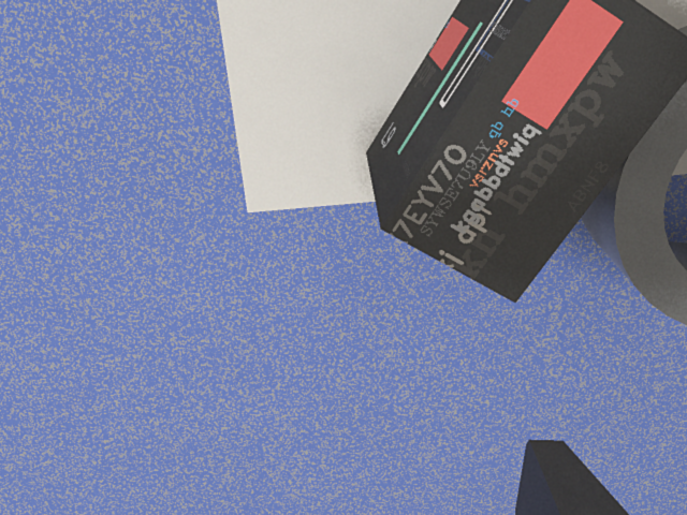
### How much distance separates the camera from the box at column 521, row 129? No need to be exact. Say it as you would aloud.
twenty-one centimetres

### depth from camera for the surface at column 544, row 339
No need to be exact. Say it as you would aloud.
thirty-four centimetres

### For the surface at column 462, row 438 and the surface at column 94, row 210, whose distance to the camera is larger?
the surface at column 462, row 438

